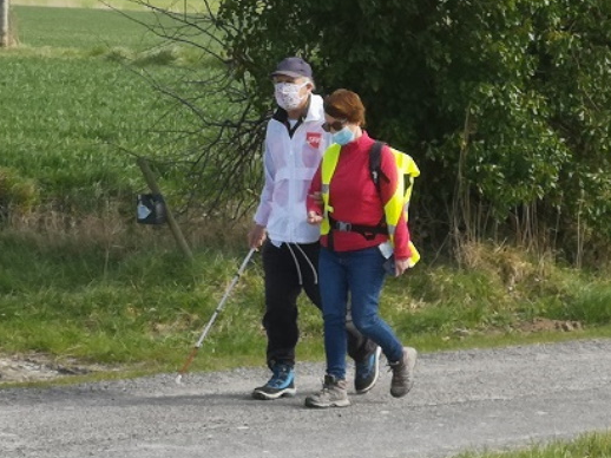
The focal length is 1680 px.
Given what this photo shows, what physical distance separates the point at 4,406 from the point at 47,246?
15.0 feet

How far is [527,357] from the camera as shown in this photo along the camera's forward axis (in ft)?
36.4

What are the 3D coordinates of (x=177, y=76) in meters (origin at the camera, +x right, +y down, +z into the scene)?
(-2.72, -3.24, 35.69)

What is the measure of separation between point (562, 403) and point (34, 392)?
3.04m

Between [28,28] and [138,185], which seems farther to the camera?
[28,28]

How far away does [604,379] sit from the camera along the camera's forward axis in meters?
10.3

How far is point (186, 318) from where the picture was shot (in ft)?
40.5

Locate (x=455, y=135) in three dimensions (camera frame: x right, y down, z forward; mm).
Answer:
(1210, -754, 13513)

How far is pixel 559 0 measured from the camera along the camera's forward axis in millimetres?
13622

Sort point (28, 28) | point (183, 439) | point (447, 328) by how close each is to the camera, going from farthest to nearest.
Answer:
point (28, 28), point (447, 328), point (183, 439)

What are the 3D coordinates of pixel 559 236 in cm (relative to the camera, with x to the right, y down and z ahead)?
(220, 7, 1453)

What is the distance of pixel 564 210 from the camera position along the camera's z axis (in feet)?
46.7

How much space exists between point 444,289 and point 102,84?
75.8ft

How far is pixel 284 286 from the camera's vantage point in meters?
9.83

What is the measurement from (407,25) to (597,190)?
2.13 meters

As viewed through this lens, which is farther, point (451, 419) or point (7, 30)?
point (7, 30)

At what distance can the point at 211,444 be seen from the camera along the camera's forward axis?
8.37 m

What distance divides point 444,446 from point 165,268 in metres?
4.99

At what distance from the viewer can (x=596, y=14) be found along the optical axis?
14.1 metres

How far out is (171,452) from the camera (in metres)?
8.16

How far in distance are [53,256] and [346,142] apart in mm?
4868

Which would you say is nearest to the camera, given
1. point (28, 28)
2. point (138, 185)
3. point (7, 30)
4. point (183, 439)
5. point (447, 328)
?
point (183, 439)

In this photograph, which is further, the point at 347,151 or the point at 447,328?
the point at 447,328
